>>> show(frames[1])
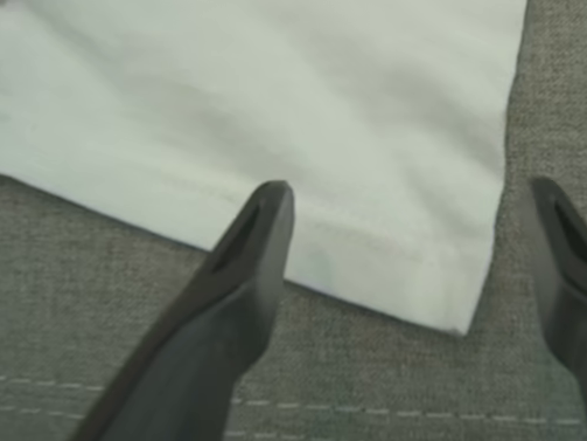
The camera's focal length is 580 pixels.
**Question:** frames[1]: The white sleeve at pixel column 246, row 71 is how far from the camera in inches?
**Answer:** 5.2 inches.

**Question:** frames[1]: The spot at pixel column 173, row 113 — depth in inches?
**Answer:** 5.4 inches.

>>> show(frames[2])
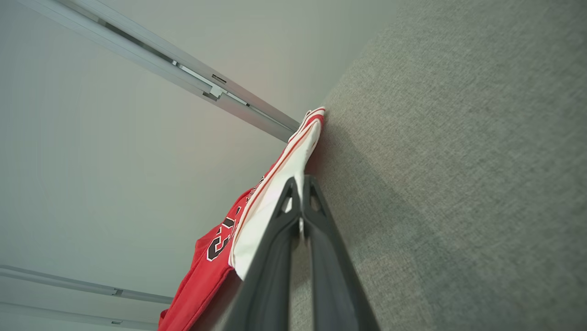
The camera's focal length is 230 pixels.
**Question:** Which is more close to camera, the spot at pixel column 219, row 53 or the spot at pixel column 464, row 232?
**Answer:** The spot at pixel column 464, row 232.

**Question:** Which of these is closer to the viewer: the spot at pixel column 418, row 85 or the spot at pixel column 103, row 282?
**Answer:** The spot at pixel column 418, row 85.

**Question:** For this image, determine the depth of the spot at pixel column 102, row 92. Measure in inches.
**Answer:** 19.0 inches.

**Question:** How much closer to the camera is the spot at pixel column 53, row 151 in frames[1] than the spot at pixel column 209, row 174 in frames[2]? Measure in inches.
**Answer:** 19.5 inches.

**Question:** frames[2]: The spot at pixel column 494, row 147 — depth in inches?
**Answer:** 4.6 inches.

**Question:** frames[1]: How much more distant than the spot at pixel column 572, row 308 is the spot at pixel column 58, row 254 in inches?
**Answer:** 2.4 inches.

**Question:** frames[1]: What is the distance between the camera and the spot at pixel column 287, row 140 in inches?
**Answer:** 5.1 inches.

